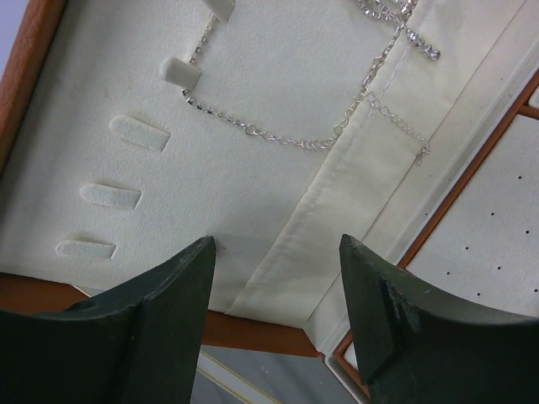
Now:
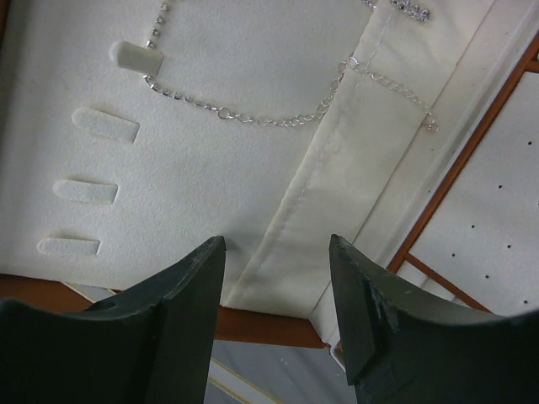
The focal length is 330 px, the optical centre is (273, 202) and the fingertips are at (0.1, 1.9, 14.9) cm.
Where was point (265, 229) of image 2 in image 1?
[274, 241]
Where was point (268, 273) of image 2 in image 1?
[271, 282]
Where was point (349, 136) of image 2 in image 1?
[358, 158]
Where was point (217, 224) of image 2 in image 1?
[230, 233]
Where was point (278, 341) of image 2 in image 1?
[274, 349]
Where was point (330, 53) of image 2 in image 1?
[350, 81]
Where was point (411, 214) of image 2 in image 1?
[409, 232]
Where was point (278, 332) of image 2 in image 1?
[277, 341]
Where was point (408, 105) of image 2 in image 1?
[410, 135]
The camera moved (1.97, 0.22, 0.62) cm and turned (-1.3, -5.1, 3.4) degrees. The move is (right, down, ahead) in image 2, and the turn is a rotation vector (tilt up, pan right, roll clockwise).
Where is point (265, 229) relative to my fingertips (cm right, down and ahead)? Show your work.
Match in image 1: (274, 241)
Lens distortion: small
Corrected for the turn = (274, 241) rotated by (1.3, 5.1, -3.4) degrees = (306, 233)
Shift in x = 306 - 265 = 41 px
Pixels from centre = 306 - 273 = 33 px
Depth = (focal length * move right - pixels from centre * move ahead) / shift = (330 * 1.97 - 33 * 0.62) / 41 = (650.1 - 20.46) / 41 = 629.64 / 41 = 15.4 cm
Right of the camera = (x - centre x) * depth / focal length = (265 - 273) * 15.4 / 330 = -0.4 cm
Down from the camera = (y - centre y) * depth / focal length = (229 - 202) * 15.4 / 330 = 1.3 cm
From the fingertips = (right, down, depth) - fingertips = (-0.4, 1.3, 15.4) - (0.1, 1.9, 14.9) = (-0.5, -0.6, 0.5) cm
Between the fingers? maybe
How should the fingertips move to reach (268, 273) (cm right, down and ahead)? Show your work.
Match in image 1: (271, 282)
Lens distortion: small
Corrected for the turn = (271, 282) rotated by (1.3, 5.1, -3.4) degrees = (305, 274)
Shift in x = 305 - 268 = 37 px
Pixels from centre = 305 - 273 = 32 px
Depth = (focal length * move right - pixels from centre * move ahead) / shift = (330 * 1.97 - 32 * 0.62) / 37 = (650.1 - 19.84) / 37 = 630.26 / 37 = 17.0 cm
Right of the camera = (x - centre x) * depth / focal length = (268 - 273) * 17.0 / 330 = -0.3 cm
Down from the camera = (y - centre y) * depth / focal length = (273 - 202) * 17.0 / 330 = 3.7 cm
From the fingertips = (right, down, depth) - fingertips = (-0.3, 3.7, 17.0) - (0.1, 1.9, 14.9) = (-0.4, 1.8, 2.1) cm
Between the fingers? no
